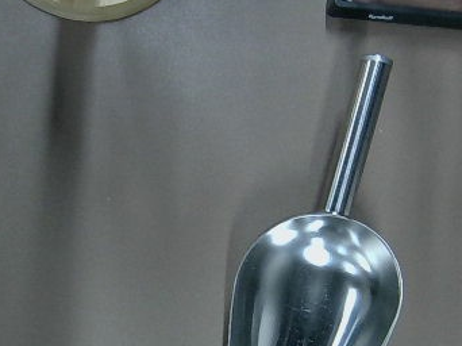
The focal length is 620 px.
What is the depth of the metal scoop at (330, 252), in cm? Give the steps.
True size ≈ 8.2 cm
Opposite edges: (275, 226), (402, 286)
Size in the image = √((402 - 275)² + (286 - 226)²) = 140 px
Distance = focal length · true size / size in the image = 620 · 8.2 / 140 = 36.3 cm
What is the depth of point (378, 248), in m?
0.360
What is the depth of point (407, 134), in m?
0.411
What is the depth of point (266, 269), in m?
0.372
